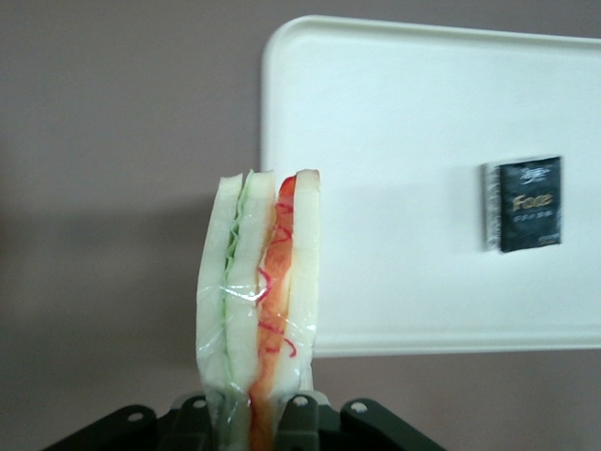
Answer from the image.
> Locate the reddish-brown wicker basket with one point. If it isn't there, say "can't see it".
can't see it
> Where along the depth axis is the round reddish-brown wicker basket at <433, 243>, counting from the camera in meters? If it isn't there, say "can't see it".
can't see it
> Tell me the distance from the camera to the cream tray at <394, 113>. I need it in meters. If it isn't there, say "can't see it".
The depth is 0.297 meters.
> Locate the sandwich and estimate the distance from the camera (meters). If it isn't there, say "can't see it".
<260, 301>, 0.119 meters
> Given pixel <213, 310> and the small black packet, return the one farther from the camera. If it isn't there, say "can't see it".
The small black packet is farther.
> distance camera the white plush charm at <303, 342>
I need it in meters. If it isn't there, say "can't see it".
can't see it
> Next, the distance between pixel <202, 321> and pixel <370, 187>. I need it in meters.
It's about 0.216 meters.
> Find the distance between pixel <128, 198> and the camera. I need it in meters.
It's 0.288 meters away.
